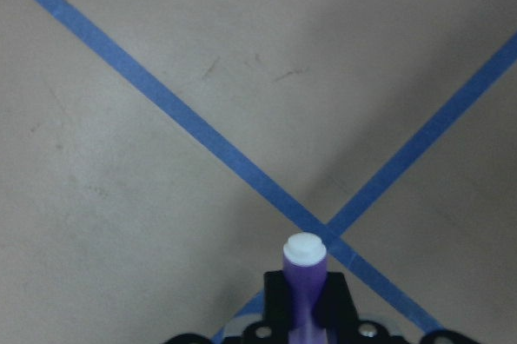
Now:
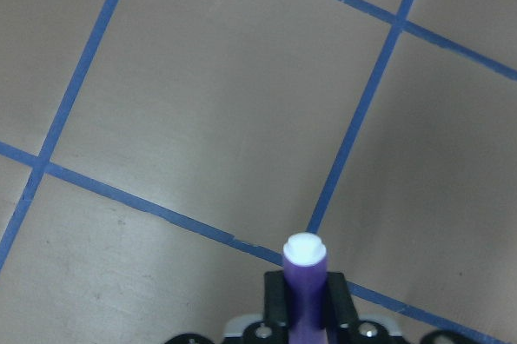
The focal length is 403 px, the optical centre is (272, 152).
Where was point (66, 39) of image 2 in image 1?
[449, 48]
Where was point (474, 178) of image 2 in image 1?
out of view
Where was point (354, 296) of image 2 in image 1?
out of view
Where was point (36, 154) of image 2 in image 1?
[326, 222]
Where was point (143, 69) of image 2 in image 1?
out of view
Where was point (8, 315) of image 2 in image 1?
out of view
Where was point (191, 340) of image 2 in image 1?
on the gripper
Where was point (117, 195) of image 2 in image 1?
[421, 319]
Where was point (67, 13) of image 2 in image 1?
[472, 0]
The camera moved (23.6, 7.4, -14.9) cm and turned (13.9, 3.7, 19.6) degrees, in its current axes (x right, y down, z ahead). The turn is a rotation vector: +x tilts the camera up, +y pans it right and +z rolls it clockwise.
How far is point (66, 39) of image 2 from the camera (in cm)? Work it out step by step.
Same point in image 1: (449, 48)
Lens distortion: small
Without the rotation = (449, 48) rotated by (-13.9, -3.7, -19.6) degrees = (386, 102)
Shift in x = 386 - 66 = 320 px
Pixels from centre = 386 - 272 = 114 px
Depth = (focal length * move right - pixels from centre * move ahead) / shift = (403 * 23.6 - 114 * (-14.9)) / 320 = (9510.8 - (-1698.6)) / 320 = 11209.4 / 320 = 35.0 cm
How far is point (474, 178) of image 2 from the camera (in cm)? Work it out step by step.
Same point in image 1: out of view, so can't triangulate
Estimated depth ~ 37.2 cm
